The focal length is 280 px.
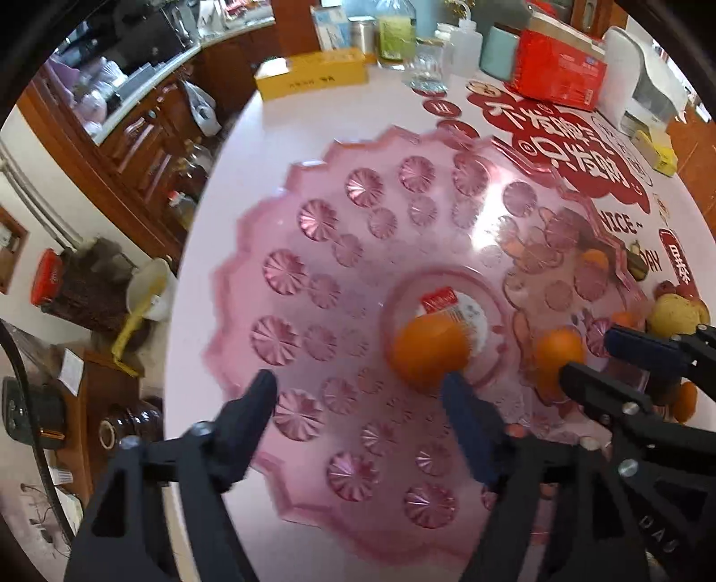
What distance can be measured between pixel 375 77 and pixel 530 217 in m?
0.386

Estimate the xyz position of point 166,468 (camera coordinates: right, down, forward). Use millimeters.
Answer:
(-58, 50, 57)

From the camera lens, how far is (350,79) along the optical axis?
334mm

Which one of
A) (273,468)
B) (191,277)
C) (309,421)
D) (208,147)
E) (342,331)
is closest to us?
(273,468)

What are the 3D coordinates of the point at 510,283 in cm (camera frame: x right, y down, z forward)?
(12.0, -1.6, 19.0)

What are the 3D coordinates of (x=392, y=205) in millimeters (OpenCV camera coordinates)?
(27, -73, 194)

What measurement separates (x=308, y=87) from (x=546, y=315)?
45.3cm

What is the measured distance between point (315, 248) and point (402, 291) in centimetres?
6.9

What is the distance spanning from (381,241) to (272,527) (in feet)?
0.736

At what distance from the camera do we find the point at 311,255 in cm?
17.5

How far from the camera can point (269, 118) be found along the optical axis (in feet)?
1.044

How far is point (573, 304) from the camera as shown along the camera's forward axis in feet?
0.505

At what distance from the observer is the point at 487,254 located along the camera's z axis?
0.642 feet

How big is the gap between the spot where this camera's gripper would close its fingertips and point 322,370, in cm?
3.1

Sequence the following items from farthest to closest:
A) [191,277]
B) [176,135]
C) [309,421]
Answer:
[176,135] → [191,277] → [309,421]

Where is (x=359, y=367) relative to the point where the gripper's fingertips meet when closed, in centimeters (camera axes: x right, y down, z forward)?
(0.2, 0.5, 3.8)

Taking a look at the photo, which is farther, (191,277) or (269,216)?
(191,277)

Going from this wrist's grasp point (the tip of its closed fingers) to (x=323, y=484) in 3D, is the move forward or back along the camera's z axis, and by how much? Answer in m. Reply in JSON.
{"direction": "back", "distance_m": 0.024}

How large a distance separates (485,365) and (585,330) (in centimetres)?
8.0

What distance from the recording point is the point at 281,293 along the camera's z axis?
0.159m

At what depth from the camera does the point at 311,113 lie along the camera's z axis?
31.1 centimetres

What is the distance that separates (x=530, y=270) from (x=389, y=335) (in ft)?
0.400

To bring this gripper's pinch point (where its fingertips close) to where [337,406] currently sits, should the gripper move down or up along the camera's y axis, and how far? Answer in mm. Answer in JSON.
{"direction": "down", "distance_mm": 22}

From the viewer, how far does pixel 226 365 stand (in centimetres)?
12.4

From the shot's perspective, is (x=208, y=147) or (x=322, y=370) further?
(x=208, y=147)

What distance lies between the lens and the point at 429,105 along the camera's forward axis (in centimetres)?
30.6
